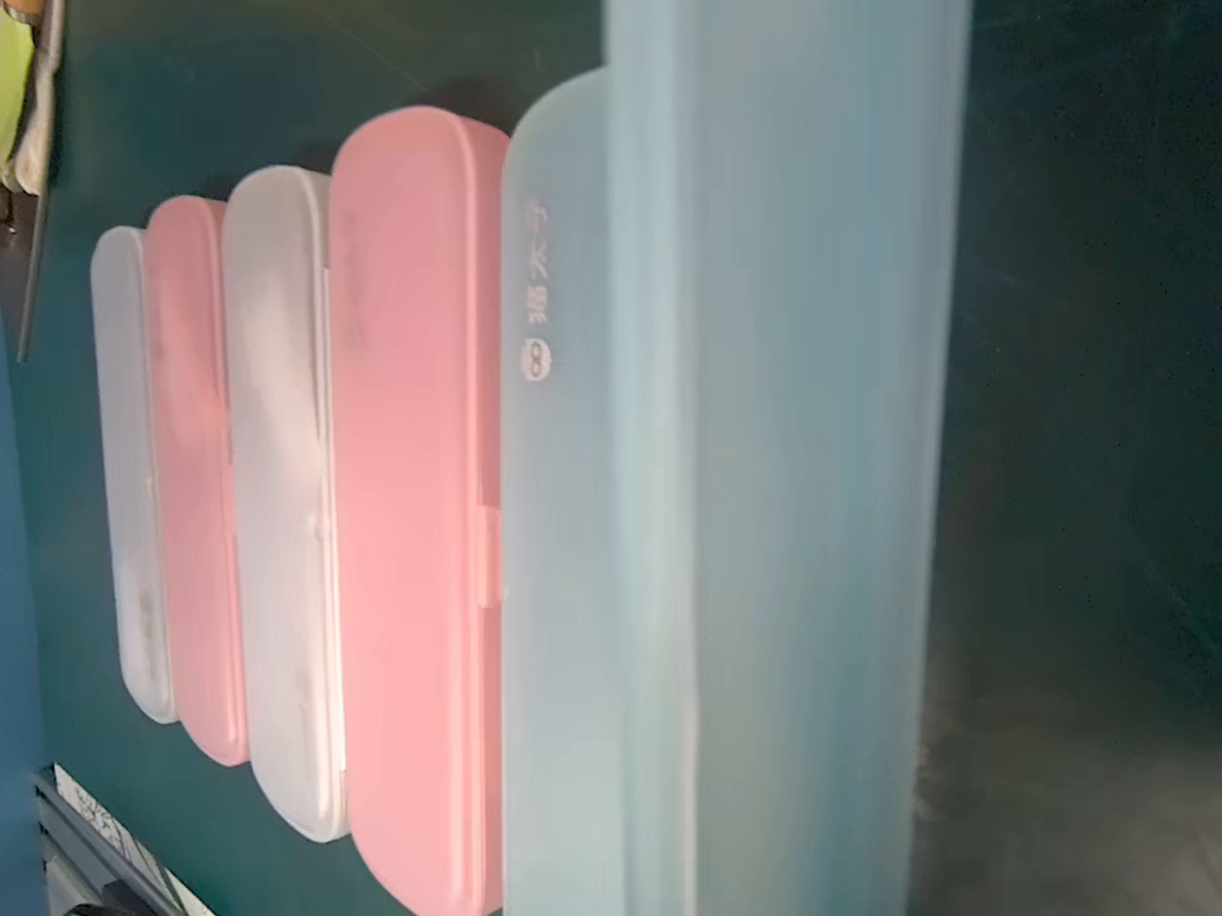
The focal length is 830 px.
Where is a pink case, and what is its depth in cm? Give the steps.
Pixel: (419, 166)
Edge pixels: (412, 910), (419, 108)
Span in the image = sqrt((419 - 412)^2 + (910 - 108)^2) = 802 px
Physical span: about 21.5 cm
Depth = focal length * physical span / span in the image = 830 * 21.5 / 802 = 22.3 cm
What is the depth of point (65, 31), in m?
0.449
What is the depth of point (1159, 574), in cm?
12.9
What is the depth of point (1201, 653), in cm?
12.6
